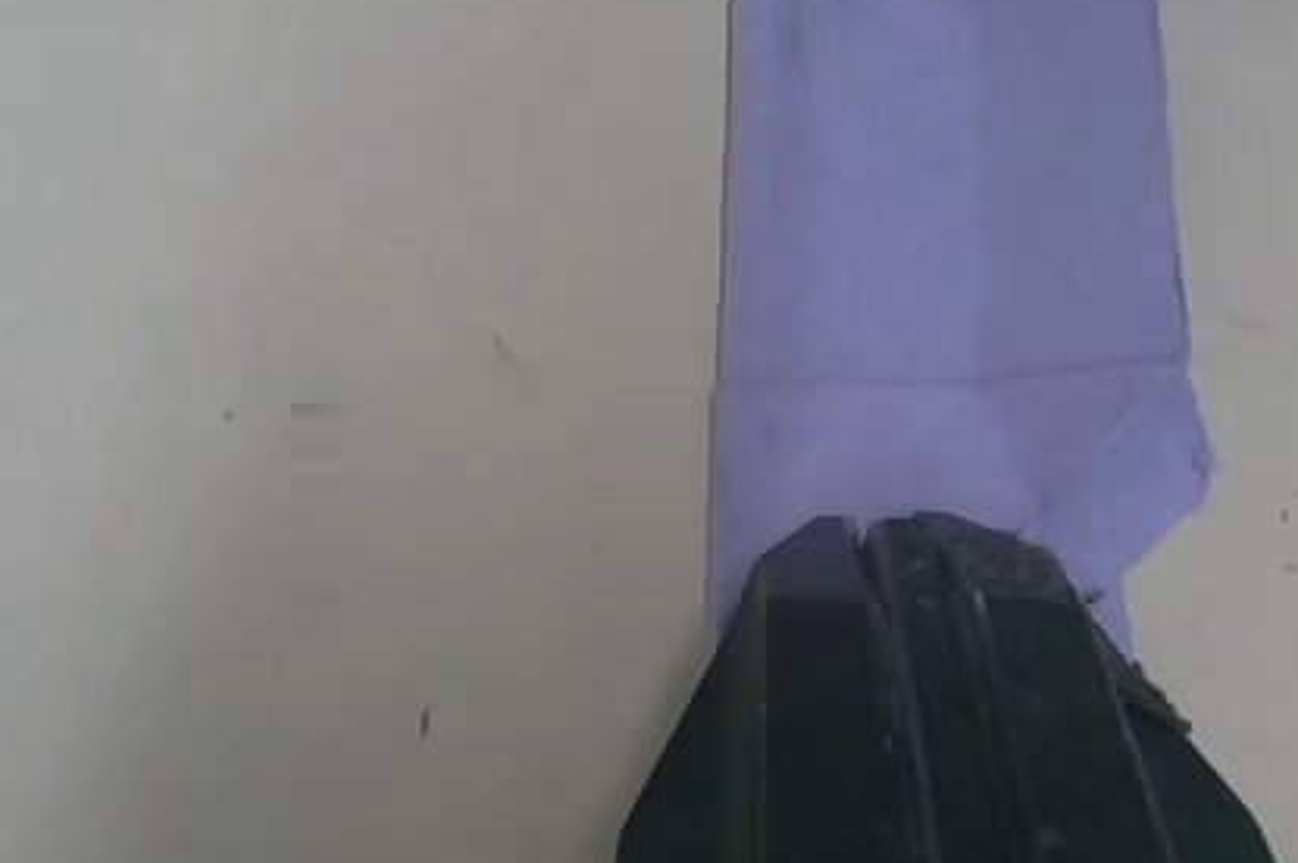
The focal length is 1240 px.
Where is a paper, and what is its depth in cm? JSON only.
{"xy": [955, 314], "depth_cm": 11.3}
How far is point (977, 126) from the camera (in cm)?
12.2
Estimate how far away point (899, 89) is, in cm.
12.2
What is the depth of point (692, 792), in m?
0.067
